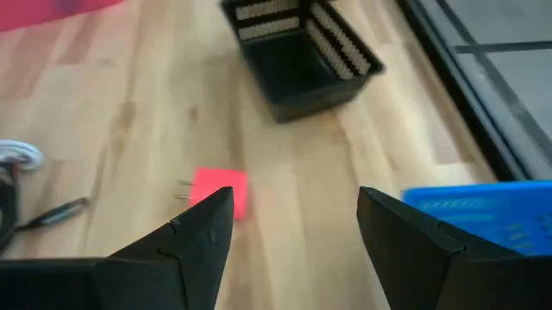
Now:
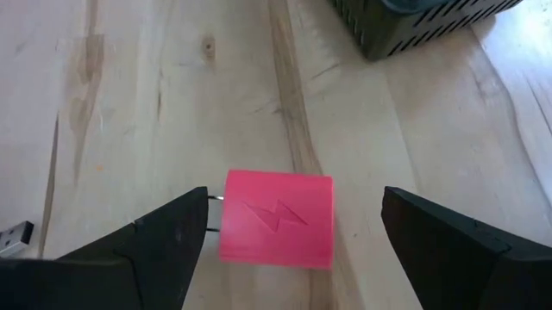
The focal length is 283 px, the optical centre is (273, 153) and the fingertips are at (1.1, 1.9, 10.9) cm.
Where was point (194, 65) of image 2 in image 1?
[185, 121]
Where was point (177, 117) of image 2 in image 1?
[173, 147]
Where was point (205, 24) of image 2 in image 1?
[194, 101]
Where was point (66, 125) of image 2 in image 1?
[110, 149]
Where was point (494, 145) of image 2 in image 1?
[338, 168]
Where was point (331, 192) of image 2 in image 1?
[246, 180]
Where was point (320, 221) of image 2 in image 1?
[239, 191]
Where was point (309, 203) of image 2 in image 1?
[235, 184]
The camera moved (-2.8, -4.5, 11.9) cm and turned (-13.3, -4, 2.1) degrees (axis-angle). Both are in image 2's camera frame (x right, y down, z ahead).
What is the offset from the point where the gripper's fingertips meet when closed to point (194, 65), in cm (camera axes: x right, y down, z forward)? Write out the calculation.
In image 1: (185, 121)
Lens distortion: small
With the camera's turn undone = (185, 121) rotated by (13.3, 4, -2.1) degrees = (200, 56)
Parallax in y = 56 - 65 = -9 px, too small to triangulate
Estimated depth ≈ 15.4 cm
Right of the camera = (x - centre x) × depth / focal length = (194 - 273) × 15.4 / 283 = -4.3 cm
Down from the camera = (y - centre y) × depth / focal length = (65 - 153) × 15.4 / 283 = -4.8 cm
Offset = (right, down, depth) - fingertips = (-4.3, -4.8, 15.4) - (1.1, 1.9, 10.9) = (-5.4, -6.7, 4.5) cm
Between the fingers? no
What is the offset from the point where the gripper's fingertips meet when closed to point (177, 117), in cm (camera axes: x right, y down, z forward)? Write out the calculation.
In image 1: (173, 147)
Lens distortion: small
With the camera's turn undone = (173, 147) rotated by (13.3, 4, -2.1) degrees = (191, 84)
Parallax in y = 84 - 117 = -33 px
Pixels from centre = 84 - 153 = -69 px
Depth = (focal length × move down - pixels from centre × move ahead) / parallax = (283 × (-4.5) - (-69) × 11.9) / (-33) = (-1273.5 - (-821.1)) / (-33) = -452.4 / (-33) = 13.7 cm
Right of the camera = (x - centre x) × depth / focal length = (177 - 273) × 13.7 / 283 = -4.6 cm
Down from the camera = (y - centre y) × depth / focal length = (117 - 153) × 13.7 / 283 = -1.7 cm
Offset = (right, down, depth) - fingertips = (-4.6, -1.7, 13.7) - (1.1, 1.9, 10.9) = (-5.7, -3.6, 2.8) cm
Between the fingers? no
